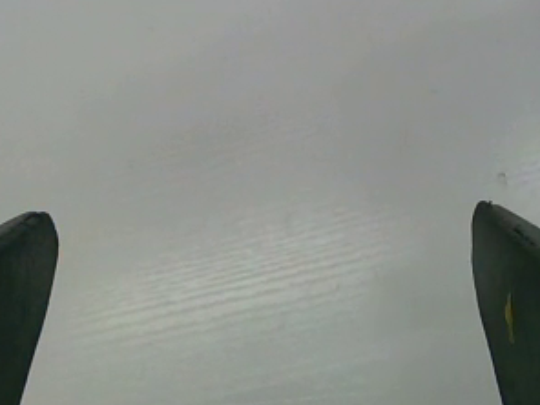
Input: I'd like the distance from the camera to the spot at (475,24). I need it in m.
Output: about 0.291 meters
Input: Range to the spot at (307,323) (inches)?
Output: about 11.9 inches
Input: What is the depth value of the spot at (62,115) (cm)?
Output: about 35.4 centimeters
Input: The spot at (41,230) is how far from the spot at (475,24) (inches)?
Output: about 8.3 inches
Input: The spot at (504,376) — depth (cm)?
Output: about 13.1 centimeters
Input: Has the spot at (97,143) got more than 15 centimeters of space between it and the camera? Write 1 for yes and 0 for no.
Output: 1
